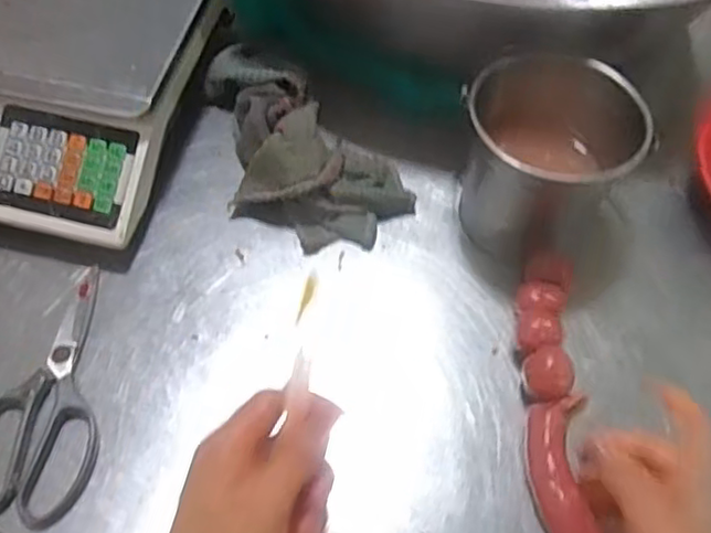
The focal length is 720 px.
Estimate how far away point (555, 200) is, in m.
0.54
